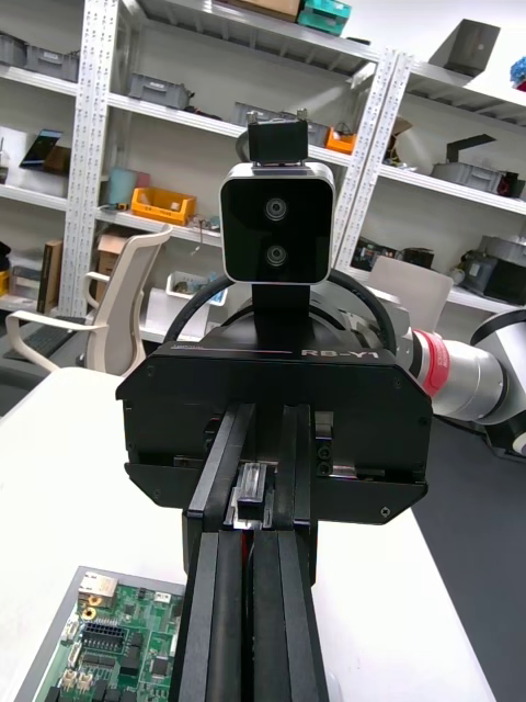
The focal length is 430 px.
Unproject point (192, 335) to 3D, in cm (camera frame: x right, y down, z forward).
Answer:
(-41.9, -8.9, 269.7)

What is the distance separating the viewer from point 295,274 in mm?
179

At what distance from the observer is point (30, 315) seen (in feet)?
4.110

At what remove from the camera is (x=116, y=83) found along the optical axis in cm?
231.6

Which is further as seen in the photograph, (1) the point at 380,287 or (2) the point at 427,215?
(2) the point at 427,215

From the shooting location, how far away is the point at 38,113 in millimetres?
2507

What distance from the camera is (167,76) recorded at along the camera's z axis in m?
2.541

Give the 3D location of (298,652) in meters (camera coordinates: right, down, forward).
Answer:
(0.007, 0.055, 0.077)

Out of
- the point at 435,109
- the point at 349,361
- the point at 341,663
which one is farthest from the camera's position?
the point at 435,109

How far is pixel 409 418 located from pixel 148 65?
3010 millimetres

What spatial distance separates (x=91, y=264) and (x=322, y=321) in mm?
2606

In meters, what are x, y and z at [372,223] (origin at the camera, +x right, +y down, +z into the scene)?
(0.754, -0.845, 2.872)

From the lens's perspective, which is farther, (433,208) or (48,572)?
(433,208)

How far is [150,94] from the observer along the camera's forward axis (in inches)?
87.85

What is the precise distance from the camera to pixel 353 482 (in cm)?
14.9

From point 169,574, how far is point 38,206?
9.140 ft

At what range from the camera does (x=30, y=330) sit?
1591 millimetres

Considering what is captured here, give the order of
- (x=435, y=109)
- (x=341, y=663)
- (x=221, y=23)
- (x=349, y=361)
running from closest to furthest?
(x=349, y=361) < (x=341, y=663) < (x=221, y=23) < (x=435, y=109)

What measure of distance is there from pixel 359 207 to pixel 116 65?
1.524 meters

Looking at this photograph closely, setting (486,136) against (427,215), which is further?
(427,215)

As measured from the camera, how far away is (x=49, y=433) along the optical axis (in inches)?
28.39

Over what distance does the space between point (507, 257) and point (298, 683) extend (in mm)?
2888

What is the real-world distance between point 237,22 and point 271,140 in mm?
2523
